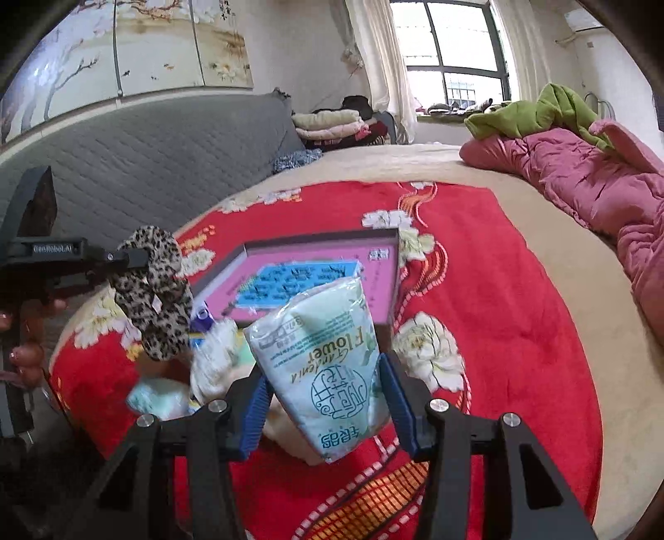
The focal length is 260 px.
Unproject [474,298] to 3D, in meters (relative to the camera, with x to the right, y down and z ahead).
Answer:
(0.173, 0.009, 0.269)

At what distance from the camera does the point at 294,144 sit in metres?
1.608

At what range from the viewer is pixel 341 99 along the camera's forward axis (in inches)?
86.73

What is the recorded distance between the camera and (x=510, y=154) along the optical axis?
0.653 meters

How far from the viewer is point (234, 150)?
1069 mm

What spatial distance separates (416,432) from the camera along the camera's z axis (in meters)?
0.067

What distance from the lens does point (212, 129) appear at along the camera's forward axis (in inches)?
36.48

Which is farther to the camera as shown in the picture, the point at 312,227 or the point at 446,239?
the point at 312,227

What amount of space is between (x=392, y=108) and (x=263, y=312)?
2649 mm

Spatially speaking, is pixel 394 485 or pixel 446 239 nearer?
pixel 394 485

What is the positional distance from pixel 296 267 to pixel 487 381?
31.6 cm

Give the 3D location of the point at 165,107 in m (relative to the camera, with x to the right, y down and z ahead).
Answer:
(-0.669, -0.747, 0.669)

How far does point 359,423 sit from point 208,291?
361 millimetres

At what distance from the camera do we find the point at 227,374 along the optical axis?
0.168 metres

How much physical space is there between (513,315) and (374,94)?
268.8 centimetres

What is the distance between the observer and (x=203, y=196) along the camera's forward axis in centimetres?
90.8

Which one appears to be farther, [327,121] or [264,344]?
[327,121]

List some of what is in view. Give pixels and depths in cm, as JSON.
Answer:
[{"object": "tissue pack", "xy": [320, 357], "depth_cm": 10.1}]
